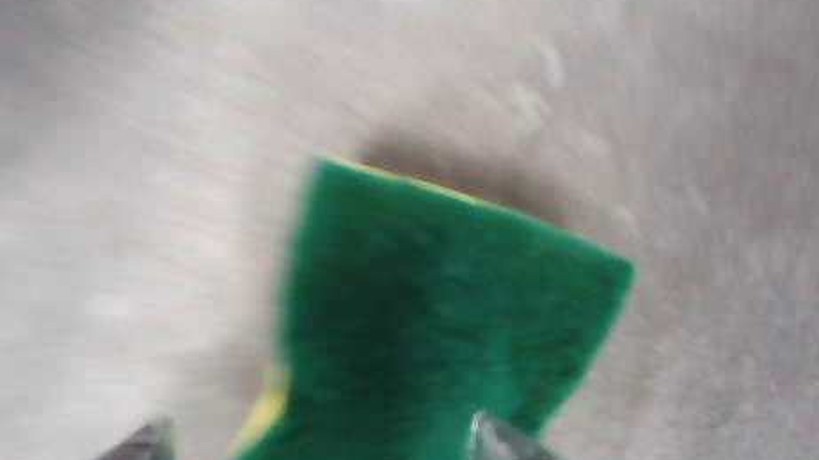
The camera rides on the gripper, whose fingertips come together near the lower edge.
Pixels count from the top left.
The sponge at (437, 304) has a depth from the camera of 6.3 inches.
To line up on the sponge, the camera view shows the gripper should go up.
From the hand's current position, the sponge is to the right.
